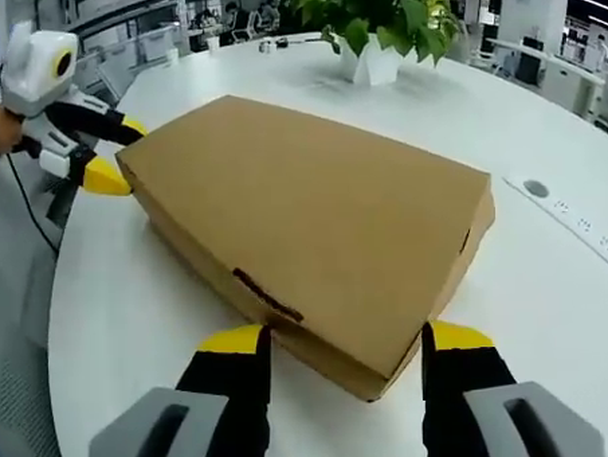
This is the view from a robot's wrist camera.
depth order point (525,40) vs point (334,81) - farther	Point (525,40).
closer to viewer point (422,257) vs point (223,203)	Point (422,257).
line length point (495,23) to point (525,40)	967 mm.
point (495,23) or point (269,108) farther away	Point (495,23).
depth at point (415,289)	107 mm.
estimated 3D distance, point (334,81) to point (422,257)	615 mm.
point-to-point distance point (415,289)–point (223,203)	112 mm.
